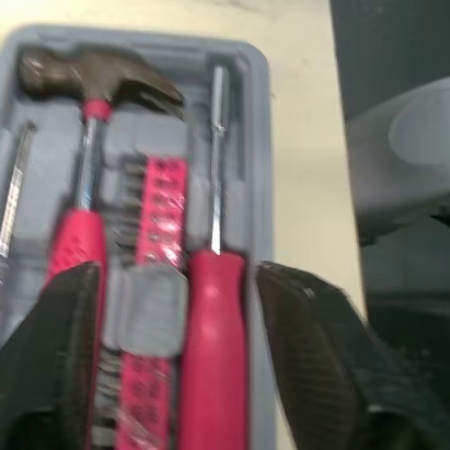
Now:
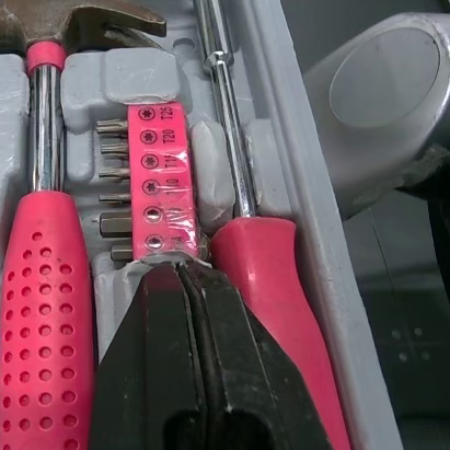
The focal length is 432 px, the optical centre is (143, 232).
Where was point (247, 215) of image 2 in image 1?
[214, 247]
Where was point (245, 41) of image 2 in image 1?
[241, 118]
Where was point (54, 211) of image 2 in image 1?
[88, 226]
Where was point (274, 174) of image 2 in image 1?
[241, 219]
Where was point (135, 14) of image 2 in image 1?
[163, 89]
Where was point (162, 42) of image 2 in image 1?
[183, 105]
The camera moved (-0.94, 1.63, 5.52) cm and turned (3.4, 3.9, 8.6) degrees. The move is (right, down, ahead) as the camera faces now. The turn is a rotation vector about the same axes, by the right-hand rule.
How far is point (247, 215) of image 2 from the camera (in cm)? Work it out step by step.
Match in image 1: (214, 247)
Lens distortion: small
Without the rotation = (214, 247) rotated by (-3.4, -3.9, -8.6) degrees = (188, 264)
Shift in x = 188 - 247 = -59 px
Pixels from centre = 188 - 143 = 45 px
Depth = (focal length * move right - pixels from centre * move ahead) / shift = (432 * (-0.94) - 45 * 5.52) / (-59) = (-406.08 - 248.4) / (-59) = -654.48 / (-59) = 11.1 cm
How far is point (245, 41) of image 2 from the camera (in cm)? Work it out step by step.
Match in image 1: (241, 118)
Lens distortion: small
Without the rotation = (241, 118) rotated by (-3.4, -3.9, -8.6) degrees = (194, 135)
Shift in y = 135 - 41 = 94 px
Pixels from centre = 135 - 232 = -97 px
Depth = (focal length * move down - pixels from centre * move ahead) / shift = (432 * 1.63 - (-97) * 5.52) / 94 = (704.16 - (-535.44)) / 94 = 1239.6 / 94 = 13.2 cm
